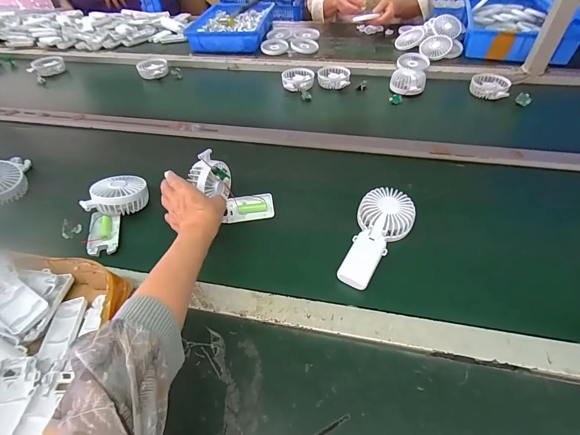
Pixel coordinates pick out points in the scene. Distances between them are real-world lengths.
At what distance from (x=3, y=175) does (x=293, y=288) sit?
1.875 feet

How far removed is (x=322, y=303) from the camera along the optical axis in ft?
1.39

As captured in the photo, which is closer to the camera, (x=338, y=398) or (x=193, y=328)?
(x=338, y=398)

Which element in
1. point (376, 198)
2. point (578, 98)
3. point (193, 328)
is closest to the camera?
point (193, 328)

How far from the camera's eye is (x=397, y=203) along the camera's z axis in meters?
0.50

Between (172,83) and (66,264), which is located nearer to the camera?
(66,264)

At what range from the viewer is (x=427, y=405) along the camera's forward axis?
1.145 ft

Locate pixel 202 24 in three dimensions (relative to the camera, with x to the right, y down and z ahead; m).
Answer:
(-0.309, -0.686, 1.105)

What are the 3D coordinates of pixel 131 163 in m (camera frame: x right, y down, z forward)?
(-0.436, -0.150, 0.860)

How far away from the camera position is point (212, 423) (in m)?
0.34

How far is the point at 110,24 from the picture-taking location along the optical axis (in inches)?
43.96

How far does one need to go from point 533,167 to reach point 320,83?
1.764 feet

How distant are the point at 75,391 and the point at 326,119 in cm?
80.5

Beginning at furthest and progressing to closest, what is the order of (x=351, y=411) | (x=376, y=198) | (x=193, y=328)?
(x=376, y=198)
(x=193, y=328)
(x=351, y=411)

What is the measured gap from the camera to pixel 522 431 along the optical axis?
33.0cm

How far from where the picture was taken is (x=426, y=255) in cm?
57.7

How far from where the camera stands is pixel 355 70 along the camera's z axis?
2.887 feet

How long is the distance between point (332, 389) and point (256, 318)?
0.13 metres

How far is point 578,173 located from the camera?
0.58 metres

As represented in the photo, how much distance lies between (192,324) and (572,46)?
112.9cm

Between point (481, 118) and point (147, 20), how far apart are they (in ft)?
3.95

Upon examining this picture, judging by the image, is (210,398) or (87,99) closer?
(210,398)

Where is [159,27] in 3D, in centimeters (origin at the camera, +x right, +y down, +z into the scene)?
(-47.1, -68.4, 112.3)
